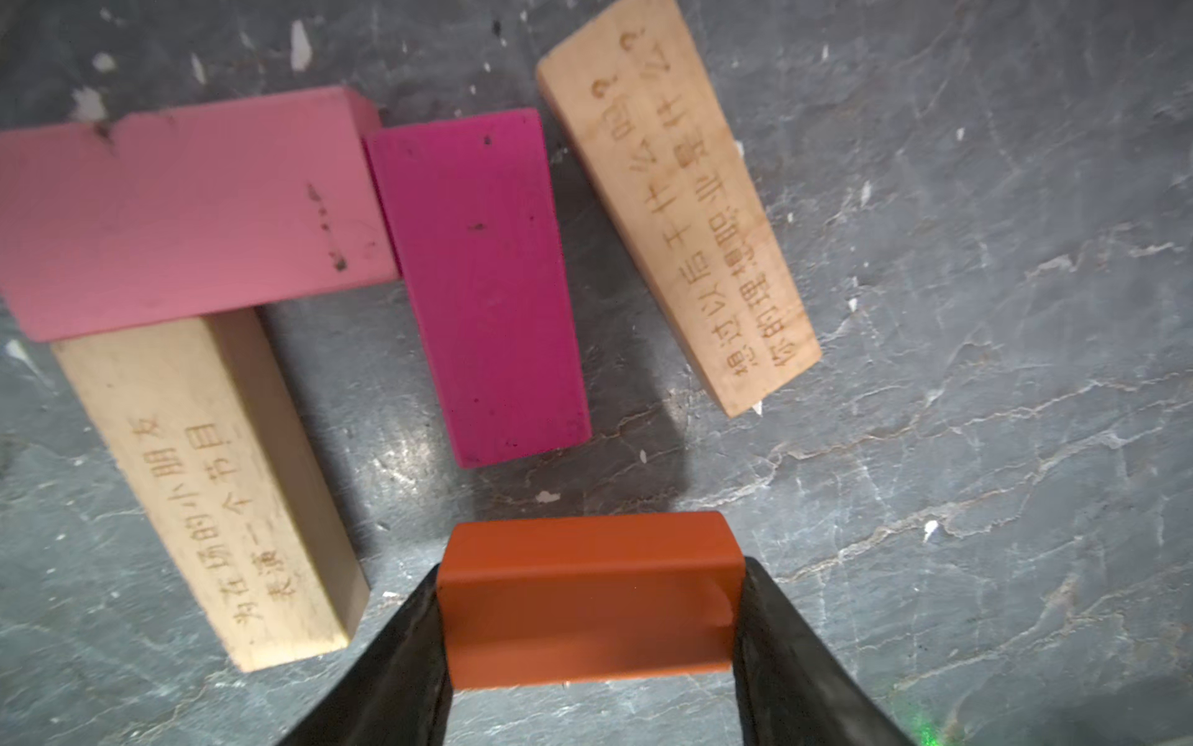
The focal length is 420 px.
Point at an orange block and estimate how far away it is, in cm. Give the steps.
Pixel: (569, 599)
Endpoints: (441, 607), (740, 591)
Size in pixels = √((740 - 441)² + (607 - 591)²) = 299 px
Actual size ≈ 5.9 cm
Distance from the camera = focal length × actual size / size in pixels = 420 × 5.9 / 299 = 8.3 cm
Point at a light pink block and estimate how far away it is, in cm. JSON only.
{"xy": [213, 208], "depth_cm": 6.6}
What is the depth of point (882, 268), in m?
0.104
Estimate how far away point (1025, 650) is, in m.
0.162
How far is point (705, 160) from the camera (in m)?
0.076
